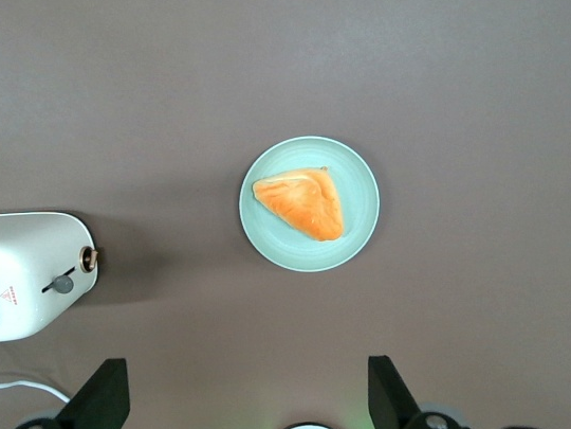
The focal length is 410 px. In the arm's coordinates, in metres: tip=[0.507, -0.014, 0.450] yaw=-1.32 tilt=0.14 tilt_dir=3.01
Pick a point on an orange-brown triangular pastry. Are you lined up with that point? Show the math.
Orange-brown triangular pastry: pixel (301, 196)
Going straight down, the gripper lands at: (287, 172)
Error right in the image ≈ 0.019 m
Error up in the image ≈ -0.029 m
Image right, in the arm's axes = (cos(yaw), sin(yaw)) = (cos(-1.32), sin(-1.32)) = (0.248, -0.969)
Image up, in the arm's axes = (-sin(yaw), cos(yaw)) = (0.969, 0.248)
Move = error right × image right + error up × image up = 0.019 × (0.248, -0.969) + (-0.029) × (0.969, 0.248) = (-0.023, -0.026) m
Target = tip + move = (0.507, -0.014) + (-0.023, -0.026) = (0.484, -0.040) m
Distance to move = √((-0.023)² + (-0.026)²) = 0.035 m
Lined up (within 0.02 m)? 0.035 ≥ 0.02, so no
